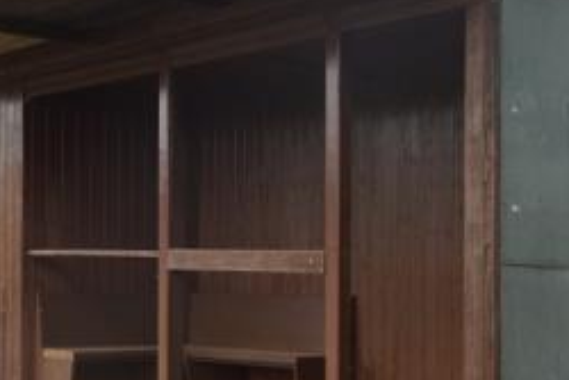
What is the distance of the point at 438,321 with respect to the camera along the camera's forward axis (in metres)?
7.09

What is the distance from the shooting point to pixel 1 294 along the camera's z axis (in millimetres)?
7752

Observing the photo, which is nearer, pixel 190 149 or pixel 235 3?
pixel 235 3

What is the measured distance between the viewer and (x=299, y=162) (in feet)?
26.0

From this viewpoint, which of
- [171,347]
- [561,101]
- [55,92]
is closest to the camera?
[561,101]

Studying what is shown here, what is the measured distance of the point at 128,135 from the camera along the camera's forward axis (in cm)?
821

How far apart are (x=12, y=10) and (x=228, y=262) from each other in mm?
1822

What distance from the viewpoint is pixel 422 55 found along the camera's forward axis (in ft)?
23.0

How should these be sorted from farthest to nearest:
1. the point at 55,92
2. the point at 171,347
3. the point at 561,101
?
the point at 55,92, the point at 171,347, the point at 561,101

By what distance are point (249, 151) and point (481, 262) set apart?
3618 mm

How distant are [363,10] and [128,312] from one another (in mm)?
3439

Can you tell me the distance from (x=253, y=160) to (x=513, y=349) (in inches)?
143

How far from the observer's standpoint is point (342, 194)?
5.21 meters

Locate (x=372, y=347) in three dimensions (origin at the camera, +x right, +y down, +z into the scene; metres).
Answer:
(0.52, 0.94, 7.47)

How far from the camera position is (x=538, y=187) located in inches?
196

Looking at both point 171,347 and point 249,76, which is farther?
point 249,76

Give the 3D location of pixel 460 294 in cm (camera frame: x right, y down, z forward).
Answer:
(98, 58, 695)

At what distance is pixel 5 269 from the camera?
7711 mm

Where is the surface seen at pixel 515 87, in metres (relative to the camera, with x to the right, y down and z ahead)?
(0.89, -0.39, 4.89)

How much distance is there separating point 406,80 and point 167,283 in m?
2.05

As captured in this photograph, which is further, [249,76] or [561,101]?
[249,76]

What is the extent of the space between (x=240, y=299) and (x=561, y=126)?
3328 mm

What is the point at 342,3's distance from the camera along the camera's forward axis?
5.31m
